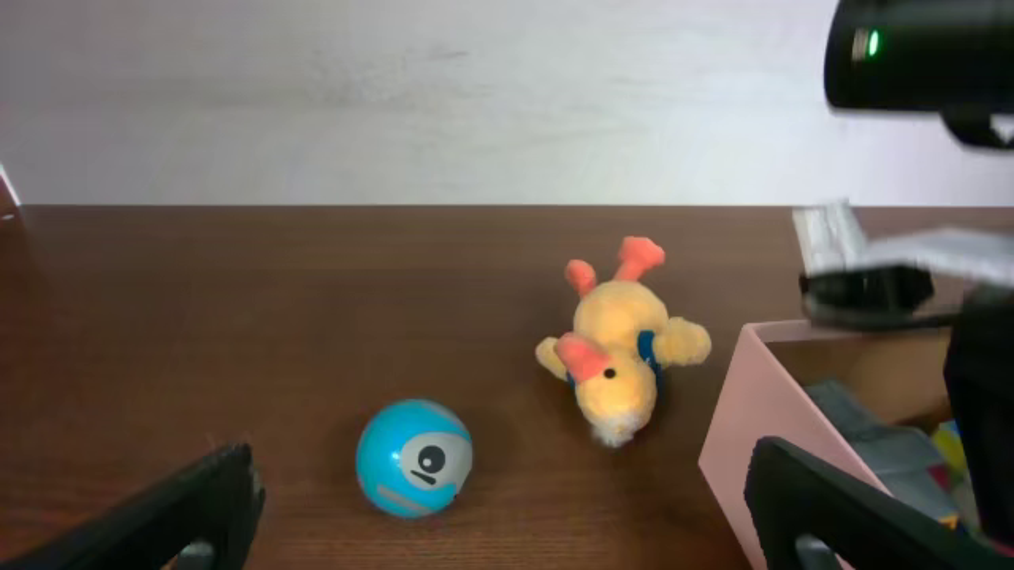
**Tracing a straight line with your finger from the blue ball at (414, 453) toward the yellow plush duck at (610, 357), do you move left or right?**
right

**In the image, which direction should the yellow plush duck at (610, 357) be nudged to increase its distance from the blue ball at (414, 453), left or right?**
right

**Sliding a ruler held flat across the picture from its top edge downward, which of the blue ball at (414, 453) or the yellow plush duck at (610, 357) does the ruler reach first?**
the yellow plush duck

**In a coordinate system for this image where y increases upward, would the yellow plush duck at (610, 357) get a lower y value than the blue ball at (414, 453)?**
no

